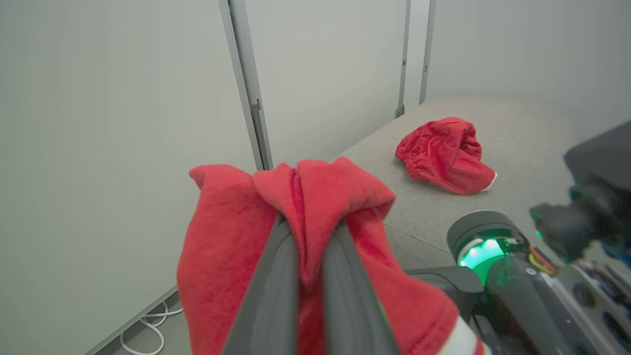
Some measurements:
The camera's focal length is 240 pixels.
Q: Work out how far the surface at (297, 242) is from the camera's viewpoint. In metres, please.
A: 0.073 m
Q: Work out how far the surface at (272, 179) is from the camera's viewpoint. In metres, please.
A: 0.094 m
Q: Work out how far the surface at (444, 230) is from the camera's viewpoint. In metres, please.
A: 0.404 m
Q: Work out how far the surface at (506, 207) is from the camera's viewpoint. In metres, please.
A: 0.418 m
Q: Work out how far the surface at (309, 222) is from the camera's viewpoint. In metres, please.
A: 0.074 m
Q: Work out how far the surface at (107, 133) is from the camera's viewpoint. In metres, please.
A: 0.475 m
